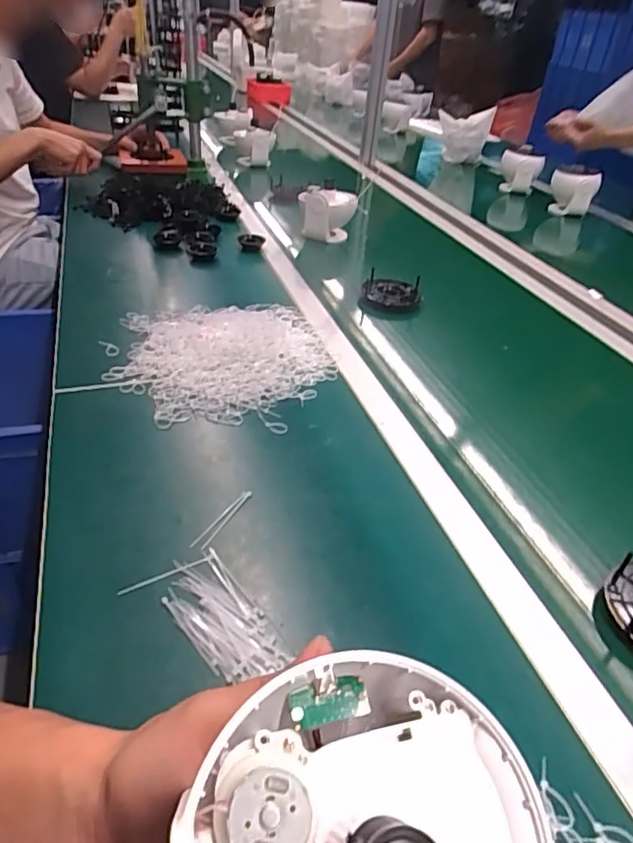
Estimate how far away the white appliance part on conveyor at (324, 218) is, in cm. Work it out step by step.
Edge pixels: (298, 202), (358, 202)
Physical size ≈ 12.5 cm
Size in pixels = 358 - 298 = 60 px
Focal length ≈ 560 px
Depth = focal length * physical size / size in pixels = 560 * 12.5 / 60 = 116.7 cm
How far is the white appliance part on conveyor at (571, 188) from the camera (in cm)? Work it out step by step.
Edge pixels: (549, 185), (601, 185)
Physical size ≈ 13.9 cm
Size in pixels = 601 - 549 = 52 px
Depth = focal length * physical size / size in pixels = 560 * 13.9 / 52 = 149.7 cm
